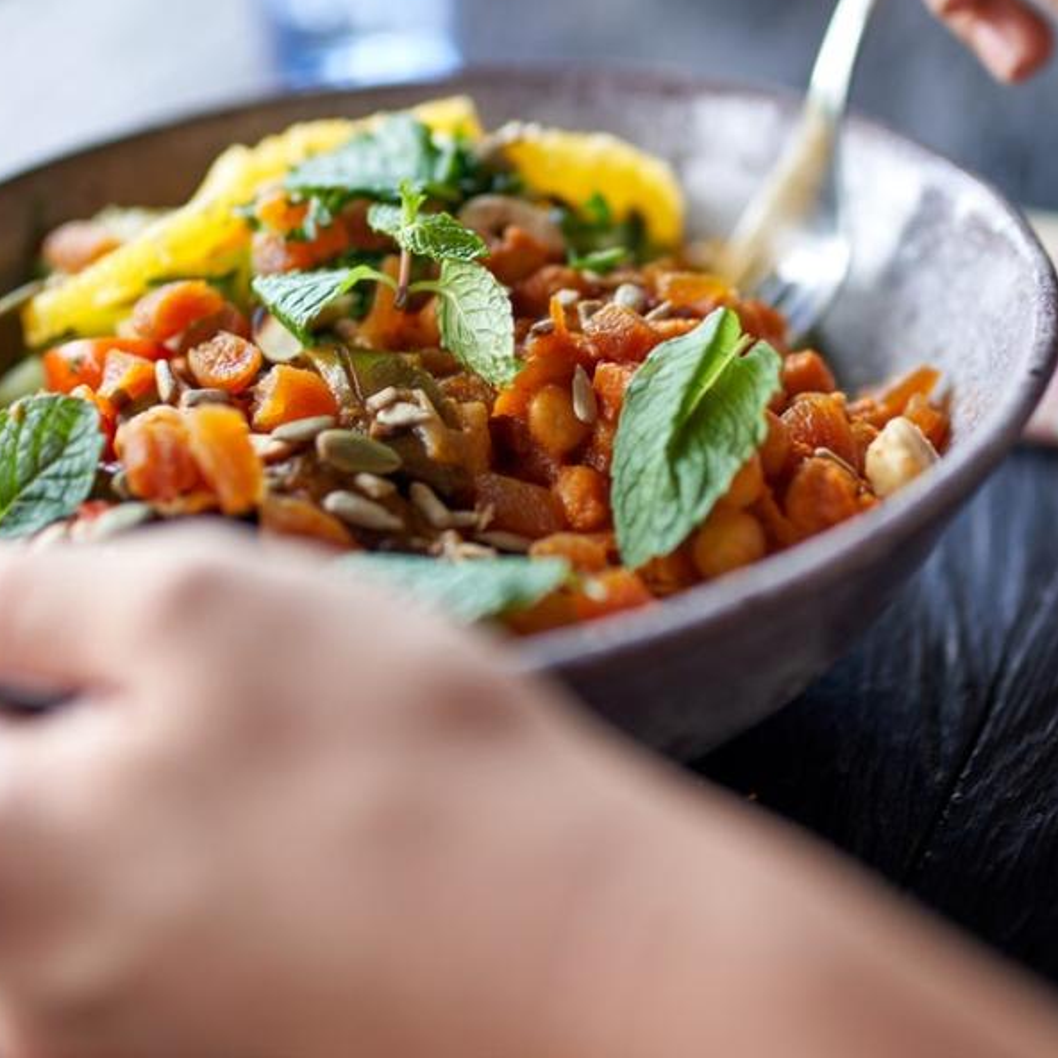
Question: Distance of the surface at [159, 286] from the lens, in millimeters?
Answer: Close to 473 mm.

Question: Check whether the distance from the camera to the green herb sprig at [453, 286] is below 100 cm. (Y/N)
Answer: Y.

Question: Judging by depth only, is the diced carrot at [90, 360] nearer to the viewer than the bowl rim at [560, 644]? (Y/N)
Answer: N.

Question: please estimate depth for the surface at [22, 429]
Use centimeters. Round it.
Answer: It's about 42 cm away.

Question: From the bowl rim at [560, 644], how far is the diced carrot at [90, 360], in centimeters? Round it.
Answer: Estimated: 13 cm.

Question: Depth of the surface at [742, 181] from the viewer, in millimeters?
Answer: I'd estimate 525 mm.

